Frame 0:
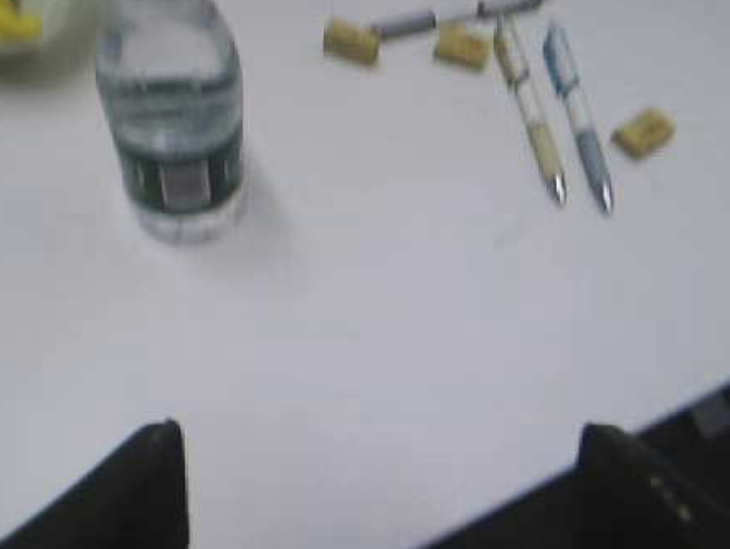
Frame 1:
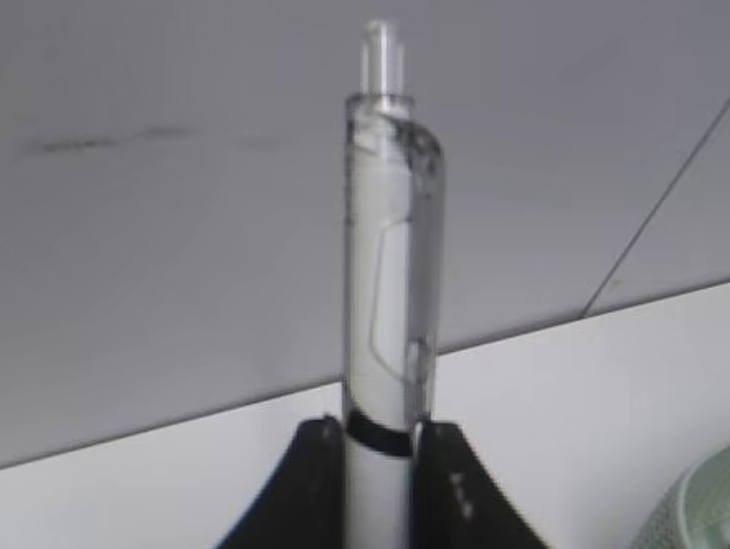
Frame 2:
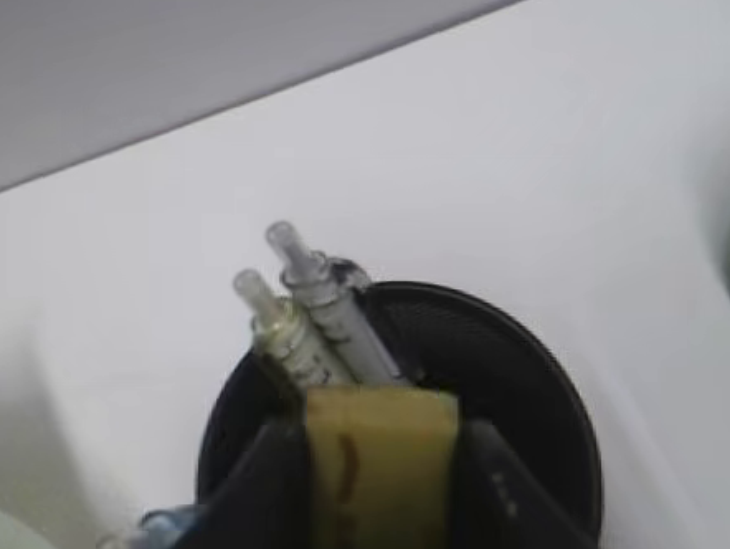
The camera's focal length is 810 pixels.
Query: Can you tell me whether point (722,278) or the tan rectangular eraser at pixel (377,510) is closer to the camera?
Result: The tan rectangular eraser at pixel (377,510)
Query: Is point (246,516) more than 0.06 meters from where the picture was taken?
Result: Yes
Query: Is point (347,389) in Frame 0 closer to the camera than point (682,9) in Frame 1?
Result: No
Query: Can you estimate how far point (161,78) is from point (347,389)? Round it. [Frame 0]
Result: About 0.16 meters
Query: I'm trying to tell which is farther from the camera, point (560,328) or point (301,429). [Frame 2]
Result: Point (560,328)
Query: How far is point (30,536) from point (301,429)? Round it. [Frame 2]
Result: About 0.15 meters
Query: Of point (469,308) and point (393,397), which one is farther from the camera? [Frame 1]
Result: Point (469,308)
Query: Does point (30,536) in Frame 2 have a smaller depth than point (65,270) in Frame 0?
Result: Yes
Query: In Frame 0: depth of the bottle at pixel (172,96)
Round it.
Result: About 0.31 meters
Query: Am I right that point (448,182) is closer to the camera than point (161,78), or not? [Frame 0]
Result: No
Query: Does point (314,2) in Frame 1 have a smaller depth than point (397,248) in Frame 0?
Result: Yes
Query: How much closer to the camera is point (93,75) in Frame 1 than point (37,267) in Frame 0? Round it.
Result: 0.19 meters
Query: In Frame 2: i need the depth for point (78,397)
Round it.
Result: About 0.28 meters
